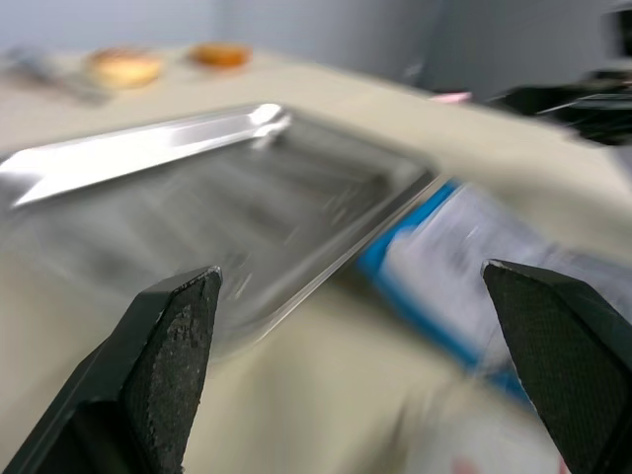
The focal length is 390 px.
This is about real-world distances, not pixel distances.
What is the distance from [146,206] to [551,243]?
0.994 ft

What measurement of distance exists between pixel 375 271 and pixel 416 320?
0.104 feet

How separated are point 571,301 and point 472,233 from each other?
0.20 metres

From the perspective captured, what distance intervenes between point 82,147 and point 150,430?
0.784 ft

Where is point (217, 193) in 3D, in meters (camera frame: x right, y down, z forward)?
(-0.075, -0.032, 0.295)

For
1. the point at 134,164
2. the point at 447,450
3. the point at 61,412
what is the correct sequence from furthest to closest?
1. the point at 134,164
2. the point at 447,450
3. the point at 61,412

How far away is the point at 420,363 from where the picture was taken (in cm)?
17.4

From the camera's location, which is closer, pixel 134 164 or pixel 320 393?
pixel 320 393

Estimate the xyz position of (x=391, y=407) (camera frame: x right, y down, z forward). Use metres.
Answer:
(0.030, 0.068, 0.154)

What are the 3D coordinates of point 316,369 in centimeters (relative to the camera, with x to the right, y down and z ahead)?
(0.0, 5.6, 16.2)

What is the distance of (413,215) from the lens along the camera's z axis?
0.855 ft

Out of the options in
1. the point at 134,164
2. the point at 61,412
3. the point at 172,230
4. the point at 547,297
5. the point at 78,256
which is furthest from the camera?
the point at 134,164

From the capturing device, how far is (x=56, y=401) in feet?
0.18

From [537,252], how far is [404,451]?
0.20 m

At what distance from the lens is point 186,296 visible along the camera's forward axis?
7.7cm

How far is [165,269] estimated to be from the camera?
205 millimetres

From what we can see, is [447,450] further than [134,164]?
No

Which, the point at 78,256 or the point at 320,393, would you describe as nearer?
the point at 320,393

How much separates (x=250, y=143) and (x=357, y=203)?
151mm

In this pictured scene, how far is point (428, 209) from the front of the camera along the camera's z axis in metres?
0.27

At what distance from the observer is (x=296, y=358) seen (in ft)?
0.54

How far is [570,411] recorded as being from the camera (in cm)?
6.8

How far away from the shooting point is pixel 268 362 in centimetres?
16.1
